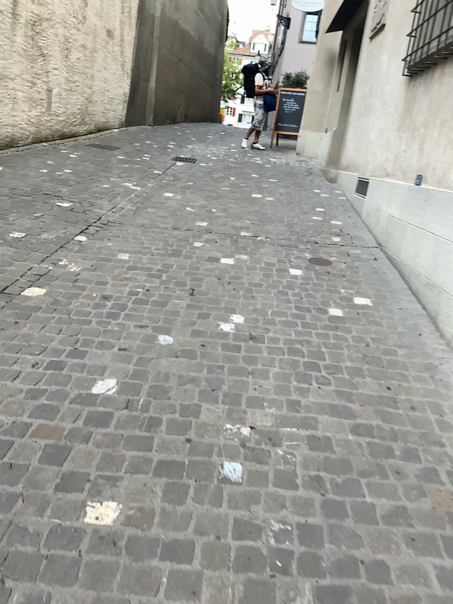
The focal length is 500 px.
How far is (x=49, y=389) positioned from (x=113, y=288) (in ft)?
3.60

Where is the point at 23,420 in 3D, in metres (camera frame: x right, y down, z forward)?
(-0.75, 0.46, 1.87)

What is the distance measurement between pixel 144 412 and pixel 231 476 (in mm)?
464

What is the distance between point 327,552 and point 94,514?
0.69m

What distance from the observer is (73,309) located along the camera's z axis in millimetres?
2768

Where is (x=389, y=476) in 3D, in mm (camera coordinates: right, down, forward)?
(574, 636, 1770)

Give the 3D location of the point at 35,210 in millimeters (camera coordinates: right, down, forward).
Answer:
(-1630, -732, 4320)

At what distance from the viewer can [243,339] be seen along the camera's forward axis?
260 cm

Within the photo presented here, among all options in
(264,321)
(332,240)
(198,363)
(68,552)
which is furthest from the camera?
(332,240)

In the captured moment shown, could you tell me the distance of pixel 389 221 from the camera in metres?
4.14

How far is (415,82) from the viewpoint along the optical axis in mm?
3850

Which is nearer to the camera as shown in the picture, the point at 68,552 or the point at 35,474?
the point at 68,552

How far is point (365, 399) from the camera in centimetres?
220

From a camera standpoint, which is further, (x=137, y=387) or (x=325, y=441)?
(x=137, y=387)

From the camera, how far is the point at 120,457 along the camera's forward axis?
1729mm

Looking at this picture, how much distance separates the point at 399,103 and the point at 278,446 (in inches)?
134

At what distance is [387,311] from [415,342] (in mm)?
362

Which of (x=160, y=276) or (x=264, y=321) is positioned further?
(x=160, y=276)

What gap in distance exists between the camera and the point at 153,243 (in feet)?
12.8

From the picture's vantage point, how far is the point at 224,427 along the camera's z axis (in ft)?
6.36

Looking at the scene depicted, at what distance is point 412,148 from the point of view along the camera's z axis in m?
3.71

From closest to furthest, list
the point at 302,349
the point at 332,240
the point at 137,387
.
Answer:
the point at 137,387
the point at 302,349
the point at 332,240

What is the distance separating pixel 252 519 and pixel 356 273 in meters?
2.44
